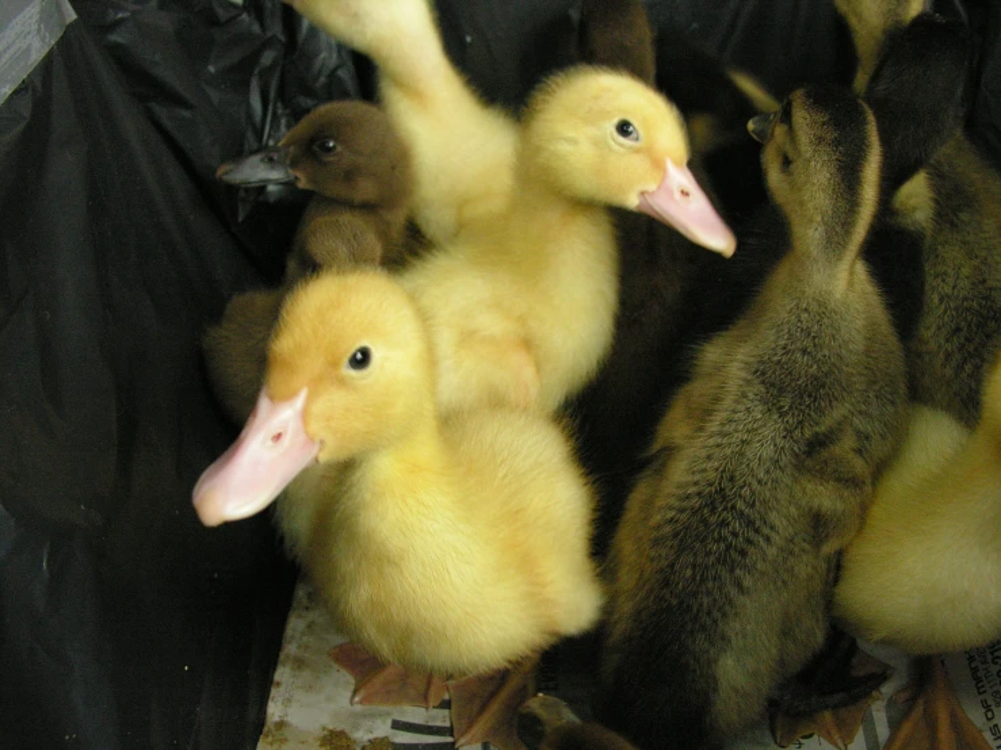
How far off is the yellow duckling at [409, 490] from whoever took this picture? 33.8 cm
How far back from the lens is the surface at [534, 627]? 35.6 cm
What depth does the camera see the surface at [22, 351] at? 32.6 cm
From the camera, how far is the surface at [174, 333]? 37.7 cm
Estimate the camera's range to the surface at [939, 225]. 42.2 cm
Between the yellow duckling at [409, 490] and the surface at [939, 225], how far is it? 18.9 cm
